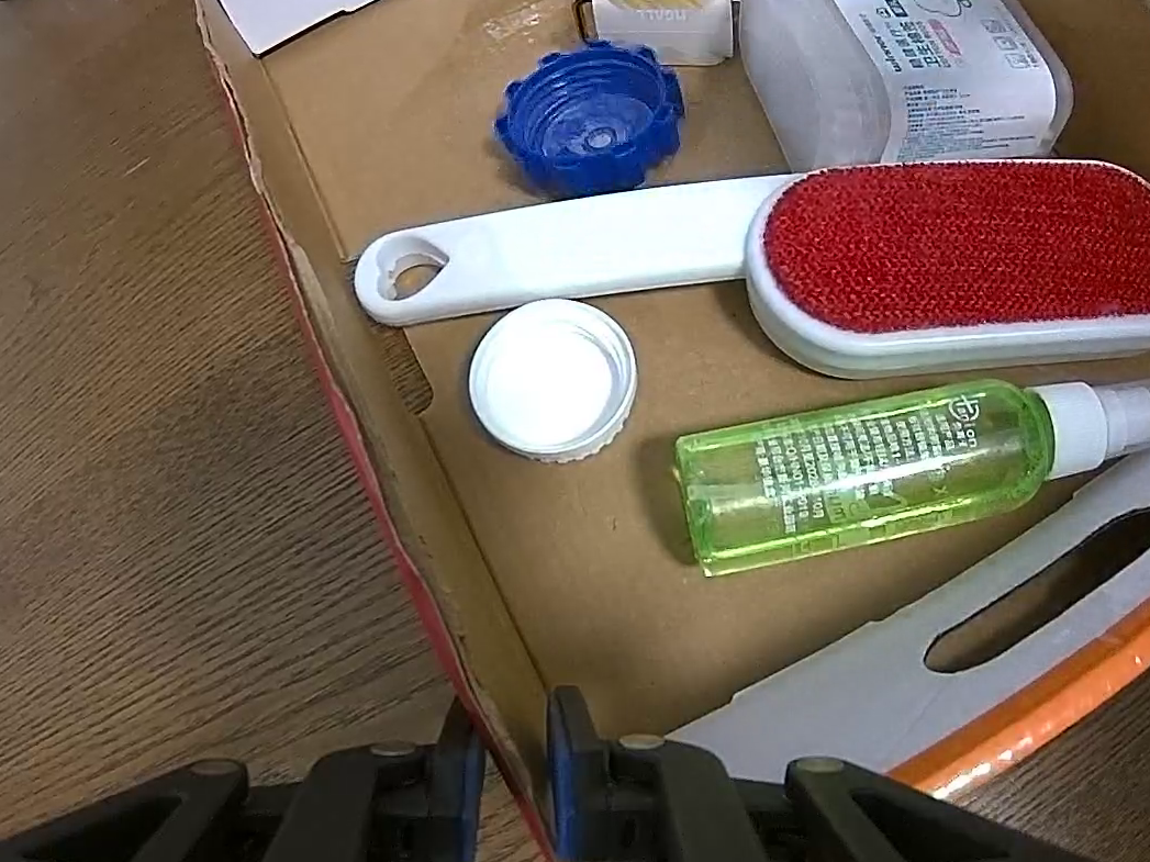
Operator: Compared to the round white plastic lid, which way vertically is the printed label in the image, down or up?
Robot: up
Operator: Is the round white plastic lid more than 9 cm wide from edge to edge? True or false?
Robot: false
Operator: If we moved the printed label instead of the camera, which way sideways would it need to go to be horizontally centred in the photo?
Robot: left
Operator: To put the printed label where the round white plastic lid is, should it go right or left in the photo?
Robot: left
